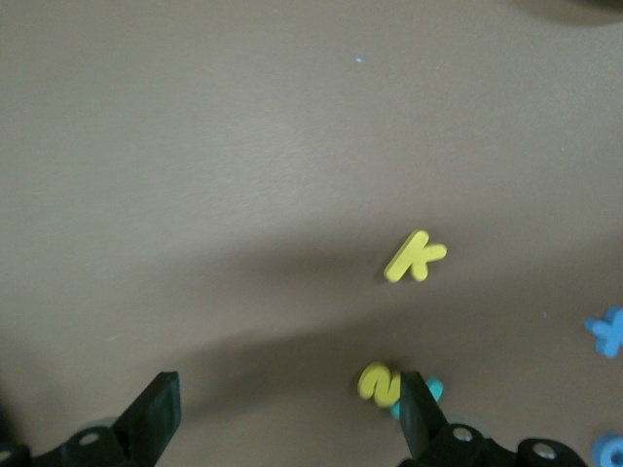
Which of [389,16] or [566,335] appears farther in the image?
[566,335]

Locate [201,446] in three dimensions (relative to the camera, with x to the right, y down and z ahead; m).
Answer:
(-0.068, 0.125, 0.224)

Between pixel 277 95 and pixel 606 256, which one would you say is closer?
pixel 277 95

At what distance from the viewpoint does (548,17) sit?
21.8 cm

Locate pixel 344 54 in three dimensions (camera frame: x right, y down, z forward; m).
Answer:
(0.017, -0.103, 0.212)

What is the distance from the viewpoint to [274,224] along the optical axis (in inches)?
8.54

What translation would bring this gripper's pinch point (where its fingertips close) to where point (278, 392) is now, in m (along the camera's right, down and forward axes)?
(-0.011, 0.031, 0.061)

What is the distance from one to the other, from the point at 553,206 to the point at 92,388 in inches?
11.59

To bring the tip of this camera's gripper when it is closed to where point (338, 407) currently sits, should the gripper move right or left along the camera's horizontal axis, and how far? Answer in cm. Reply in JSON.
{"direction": "right", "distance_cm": 2.5}

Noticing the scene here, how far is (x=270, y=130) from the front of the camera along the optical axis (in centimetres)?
21.2

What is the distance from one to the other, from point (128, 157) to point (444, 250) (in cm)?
18.9

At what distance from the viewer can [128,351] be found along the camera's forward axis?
0.710 ft

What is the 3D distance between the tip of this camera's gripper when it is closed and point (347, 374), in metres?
0.073

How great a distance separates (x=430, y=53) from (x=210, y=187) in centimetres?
14.7

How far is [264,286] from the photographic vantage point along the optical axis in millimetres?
219

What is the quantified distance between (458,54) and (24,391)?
12.41 inches

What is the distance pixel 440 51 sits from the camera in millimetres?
216

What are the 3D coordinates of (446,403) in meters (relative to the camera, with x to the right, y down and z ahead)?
(0.082, 0.103, 0.234)

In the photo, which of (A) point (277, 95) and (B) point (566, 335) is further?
(B) point (566, 335)

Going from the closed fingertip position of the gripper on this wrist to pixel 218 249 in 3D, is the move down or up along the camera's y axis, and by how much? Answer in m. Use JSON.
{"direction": "up", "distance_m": 0.055}

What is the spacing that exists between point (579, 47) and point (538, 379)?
20.4 centimetres

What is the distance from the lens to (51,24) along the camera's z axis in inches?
7.86

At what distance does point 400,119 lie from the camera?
0.712ft

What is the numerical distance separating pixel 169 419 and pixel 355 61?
0.652 ft

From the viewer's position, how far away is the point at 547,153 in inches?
8.86
